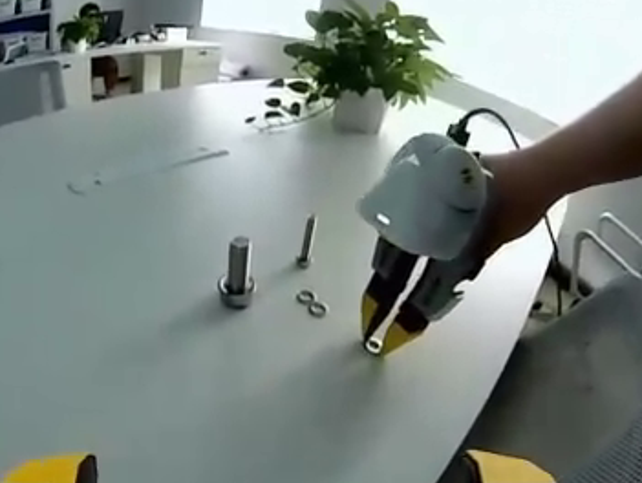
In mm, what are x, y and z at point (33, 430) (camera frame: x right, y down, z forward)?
(-204, 132, 196)

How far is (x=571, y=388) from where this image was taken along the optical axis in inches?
11.07

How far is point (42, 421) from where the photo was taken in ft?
0.670

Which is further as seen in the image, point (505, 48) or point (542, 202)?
point (505, 48)

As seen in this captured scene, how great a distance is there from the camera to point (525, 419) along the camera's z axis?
0.295 meters

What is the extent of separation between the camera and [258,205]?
53.5 centimetres

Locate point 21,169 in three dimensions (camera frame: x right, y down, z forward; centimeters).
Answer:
(-53.4, -15.3, 54.2)

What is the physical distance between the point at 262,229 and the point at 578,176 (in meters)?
0.361

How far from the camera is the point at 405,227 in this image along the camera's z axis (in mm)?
234

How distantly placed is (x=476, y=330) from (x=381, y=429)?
0.183 meters

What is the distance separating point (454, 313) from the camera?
41.3cm

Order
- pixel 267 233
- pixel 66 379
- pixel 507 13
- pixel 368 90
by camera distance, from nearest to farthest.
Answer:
pixel 66 379 < pixel 267 233 < pixel 368 90 < pixel 507 13

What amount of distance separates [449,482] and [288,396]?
146 mm

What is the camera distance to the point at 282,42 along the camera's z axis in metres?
3.182

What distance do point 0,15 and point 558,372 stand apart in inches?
228.48

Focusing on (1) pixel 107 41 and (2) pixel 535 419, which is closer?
(2) pixel 535 419

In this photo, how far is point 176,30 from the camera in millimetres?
3320

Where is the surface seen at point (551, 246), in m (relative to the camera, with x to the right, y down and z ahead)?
(0.449, -0.005, 0.657)

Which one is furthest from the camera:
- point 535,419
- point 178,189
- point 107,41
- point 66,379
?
point 107,41

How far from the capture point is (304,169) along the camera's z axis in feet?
2.267

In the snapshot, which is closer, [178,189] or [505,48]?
[178,189]

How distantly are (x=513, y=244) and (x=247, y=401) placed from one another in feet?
1.740

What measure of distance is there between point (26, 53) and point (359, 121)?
4733mm
